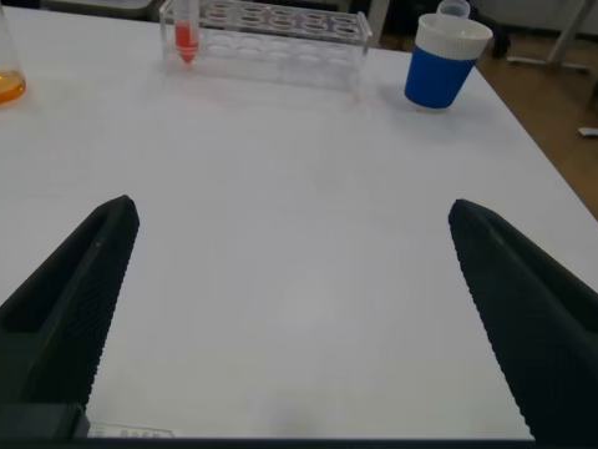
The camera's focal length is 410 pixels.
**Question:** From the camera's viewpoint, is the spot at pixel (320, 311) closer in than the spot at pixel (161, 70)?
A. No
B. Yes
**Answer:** B

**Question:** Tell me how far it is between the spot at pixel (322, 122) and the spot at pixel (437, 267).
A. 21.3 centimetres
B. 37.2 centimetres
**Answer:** A

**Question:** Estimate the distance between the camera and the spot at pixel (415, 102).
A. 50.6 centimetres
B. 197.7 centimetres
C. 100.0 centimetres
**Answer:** A

